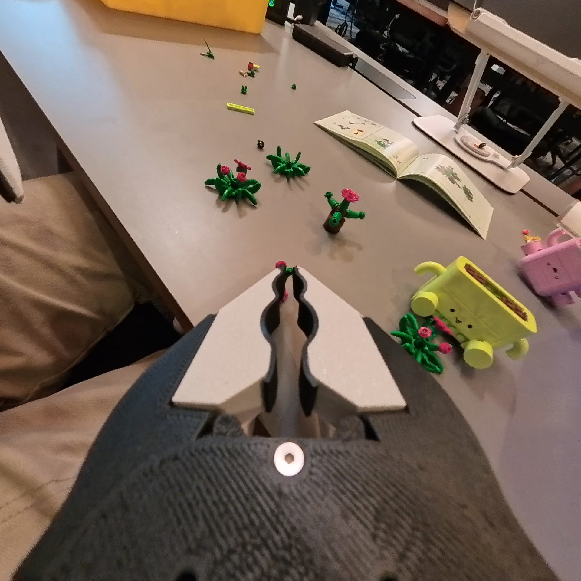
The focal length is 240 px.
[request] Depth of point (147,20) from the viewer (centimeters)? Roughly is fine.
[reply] About 35 centimeters.
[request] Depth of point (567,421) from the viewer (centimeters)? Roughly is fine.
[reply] About 18 centimeters.
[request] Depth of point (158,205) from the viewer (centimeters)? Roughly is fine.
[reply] About 18 centimeters.
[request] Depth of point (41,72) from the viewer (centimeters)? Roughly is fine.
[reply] About 22 centimeters.
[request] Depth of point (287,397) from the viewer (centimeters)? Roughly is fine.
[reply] About 14 centimeters.
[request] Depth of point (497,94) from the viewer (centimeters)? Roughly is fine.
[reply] About 179 centimeters.
